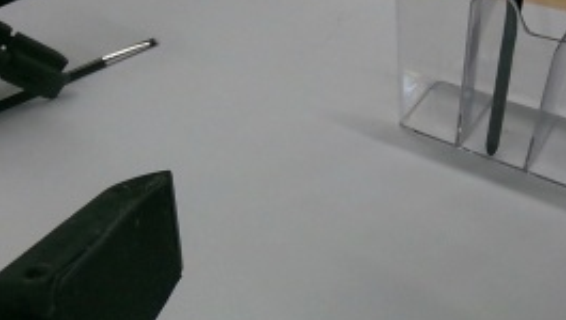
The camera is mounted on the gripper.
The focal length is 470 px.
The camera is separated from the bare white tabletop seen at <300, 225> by 252mm.
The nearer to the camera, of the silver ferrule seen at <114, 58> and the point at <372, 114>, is the point at <372, 114>.
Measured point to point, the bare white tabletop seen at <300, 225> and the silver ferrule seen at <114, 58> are 255mm apart.
